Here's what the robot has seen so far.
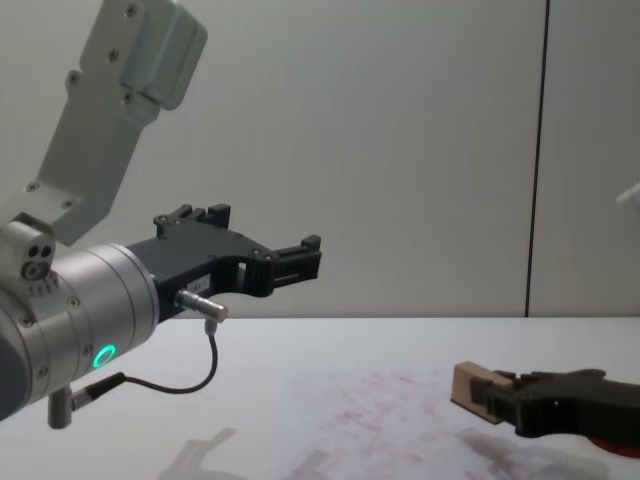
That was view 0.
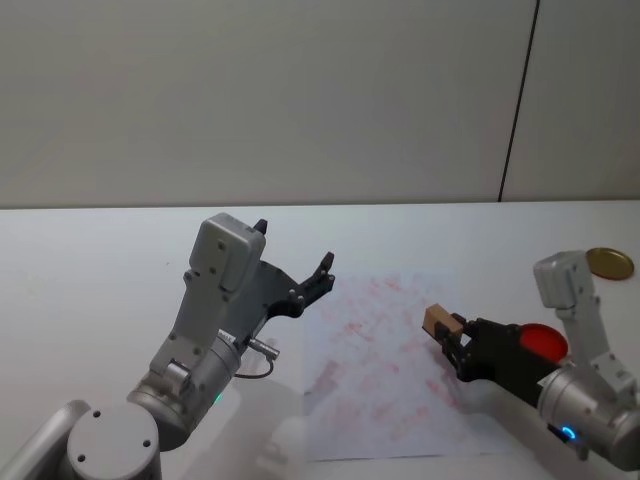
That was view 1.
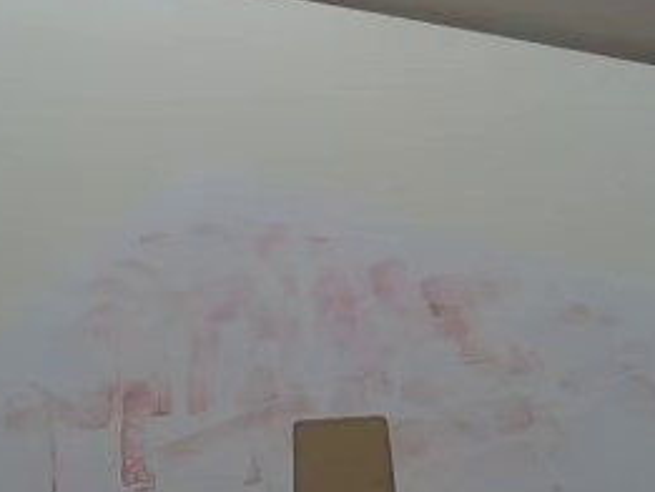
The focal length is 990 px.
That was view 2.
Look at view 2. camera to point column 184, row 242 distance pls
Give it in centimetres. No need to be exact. 34 centimetres
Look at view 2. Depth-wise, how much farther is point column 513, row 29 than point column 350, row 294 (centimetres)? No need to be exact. 15 centimetres
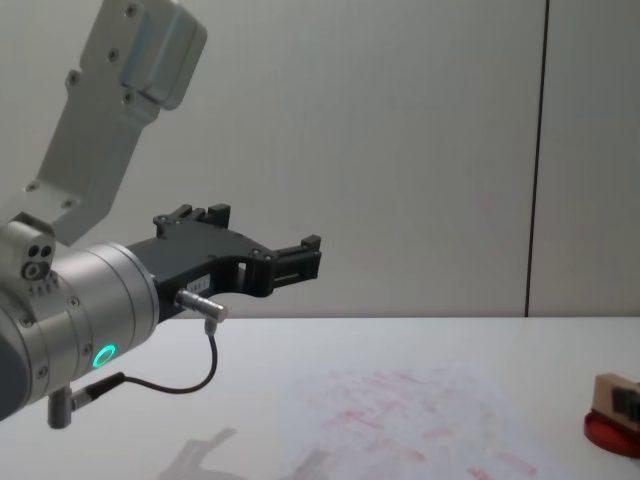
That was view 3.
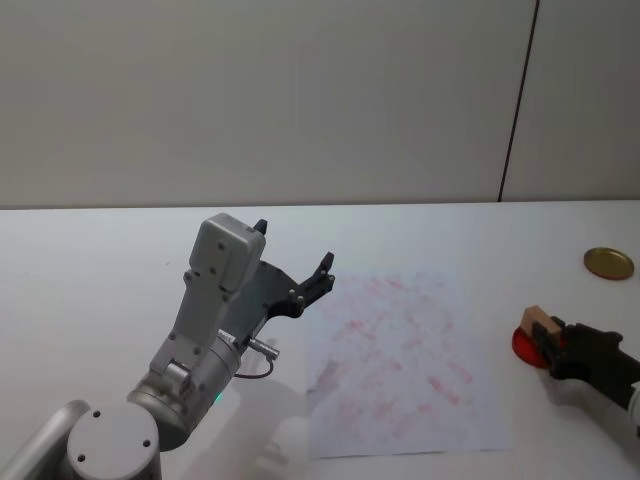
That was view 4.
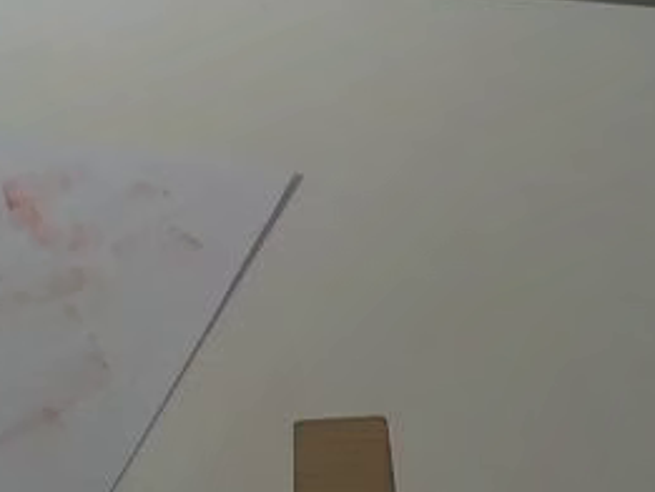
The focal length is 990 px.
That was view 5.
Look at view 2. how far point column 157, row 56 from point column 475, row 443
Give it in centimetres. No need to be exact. 27 centimetres
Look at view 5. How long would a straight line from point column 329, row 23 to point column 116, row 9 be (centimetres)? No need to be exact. 10 centimetres
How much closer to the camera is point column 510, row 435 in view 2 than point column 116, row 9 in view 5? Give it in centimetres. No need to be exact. 18 centimetres
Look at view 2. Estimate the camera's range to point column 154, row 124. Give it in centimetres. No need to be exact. 41 centimetres
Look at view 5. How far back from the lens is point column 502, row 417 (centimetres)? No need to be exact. 25 centimetres
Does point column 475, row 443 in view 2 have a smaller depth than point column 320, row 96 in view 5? yes
